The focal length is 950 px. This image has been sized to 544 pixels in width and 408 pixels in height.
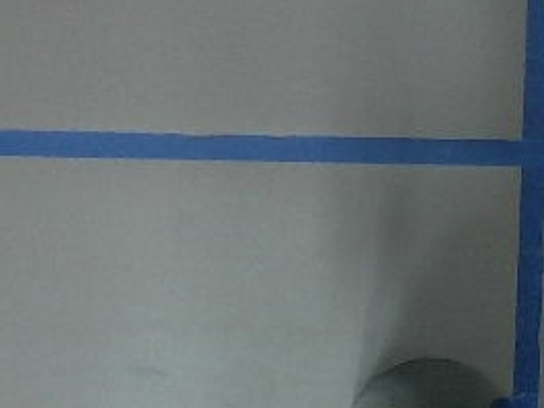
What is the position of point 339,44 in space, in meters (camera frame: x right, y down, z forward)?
(0.026, -0.059, 0.362)

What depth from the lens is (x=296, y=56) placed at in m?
0.364

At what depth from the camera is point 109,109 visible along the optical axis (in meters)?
0.373

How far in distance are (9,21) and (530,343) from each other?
0.754 ft

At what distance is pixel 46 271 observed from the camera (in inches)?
14.80

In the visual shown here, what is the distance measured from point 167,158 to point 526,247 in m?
0.140

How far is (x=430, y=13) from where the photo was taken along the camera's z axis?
0.358 metres

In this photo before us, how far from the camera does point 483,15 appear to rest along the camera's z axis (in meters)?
0.355

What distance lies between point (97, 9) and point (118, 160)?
0.185 ft

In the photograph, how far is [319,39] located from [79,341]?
147 mm

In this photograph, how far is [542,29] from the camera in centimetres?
35.2

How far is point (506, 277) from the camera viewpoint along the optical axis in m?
0.352

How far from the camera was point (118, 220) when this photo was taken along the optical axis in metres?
0.372

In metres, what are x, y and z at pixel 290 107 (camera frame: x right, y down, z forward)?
(0.007, -0.036, 0.364)

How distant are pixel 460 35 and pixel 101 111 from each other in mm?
137

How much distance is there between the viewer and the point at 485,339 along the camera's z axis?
35.3 cm

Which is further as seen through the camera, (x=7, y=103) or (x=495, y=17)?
(x=7, y=103)

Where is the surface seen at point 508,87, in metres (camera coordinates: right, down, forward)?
(0.088, -0.044, 0.353)

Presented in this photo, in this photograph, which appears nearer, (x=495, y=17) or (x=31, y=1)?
(x=495, y=17)

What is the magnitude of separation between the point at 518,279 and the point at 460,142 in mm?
56
